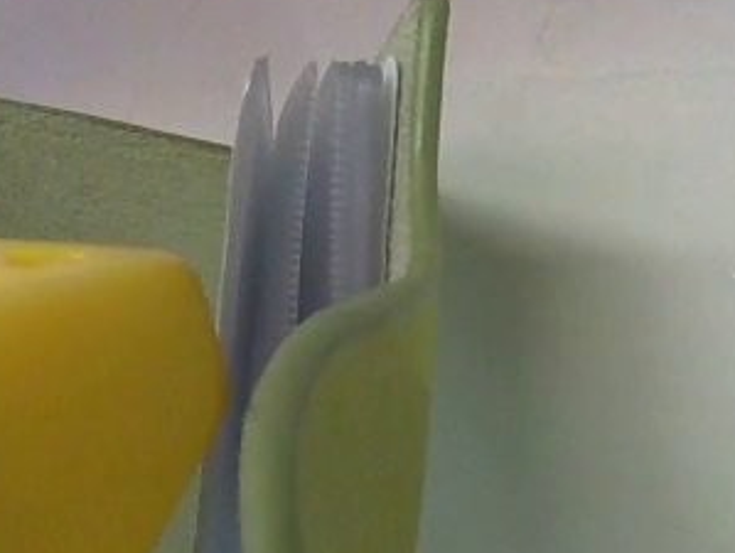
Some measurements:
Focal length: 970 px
The spot at pixel (480, 146) is how far from the camera? Measure in metres. Just the number. -> 0.137
Distance of the spot at pixel (721, 419) from the lens? Measure in metres. Just the number. -> 0.105
Work out which of the spot at pixel (549, 79) and the spot at pixel (716, 551) is closer to the camera. -> spot at pixel (716, 551)
What's the camera depth reading for the spot at pixel (323, 35)? Measure in metres. Just the number. -> 0.168
how far between the spot at pixel (721, 419) and the spot at pixel (549, 79)
Measure in metres. Just the number. -> 0.050
In this picture, how far from the camera is the spot at pixel (126, 168)? Measure in metres. Just the number. -> 0.123
Please tell me the depth of the spot at pixel (11, 156) as seen from the camera. Measure in metres. Just the number. -> 0.123
